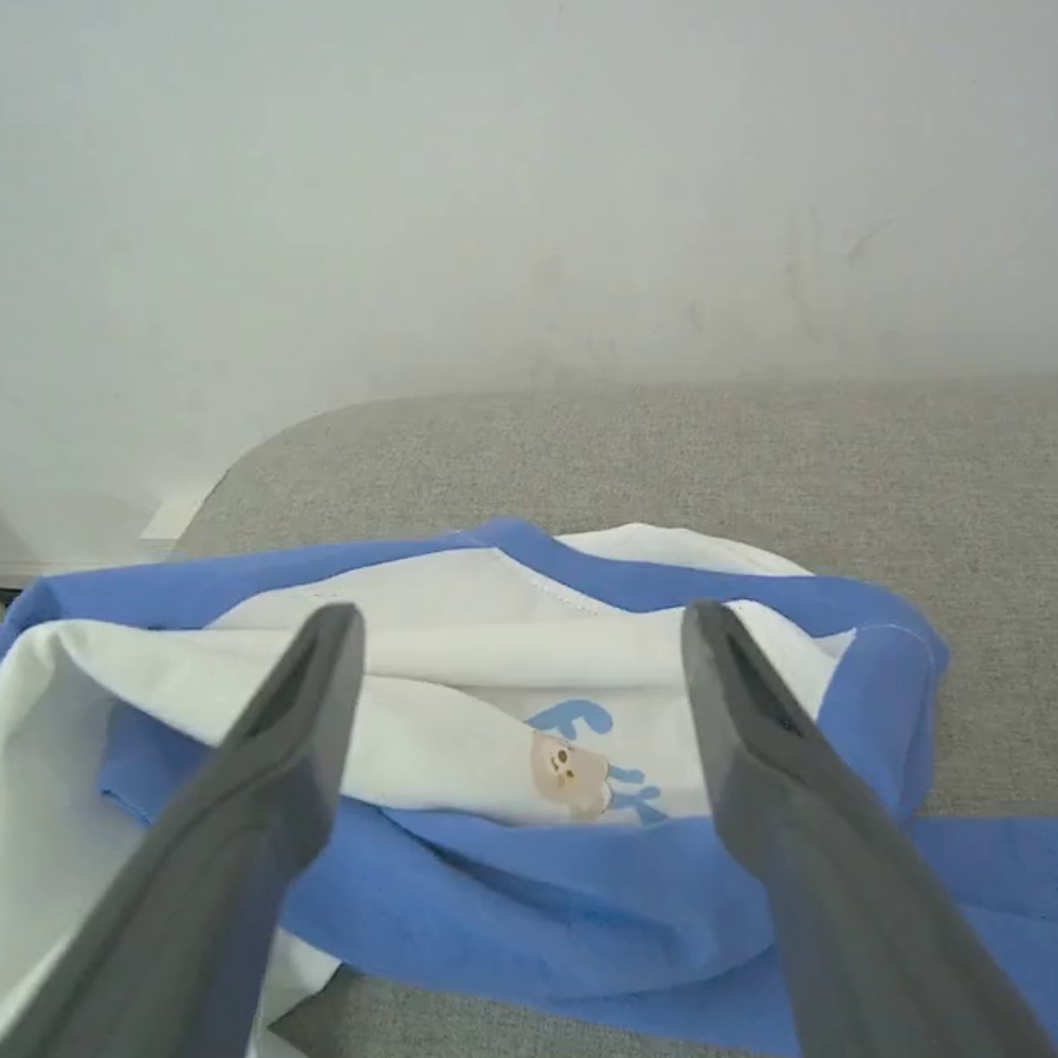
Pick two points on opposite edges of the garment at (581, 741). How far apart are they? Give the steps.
True span ≈ 13.8 cm
Edges: (563, 1012), (595, 534)
Span in pixels = √((595 - 563)² + (1012 - 534)²) = 479 px
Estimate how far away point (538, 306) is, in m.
0.513
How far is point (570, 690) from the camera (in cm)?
22.9
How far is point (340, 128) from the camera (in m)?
0.452
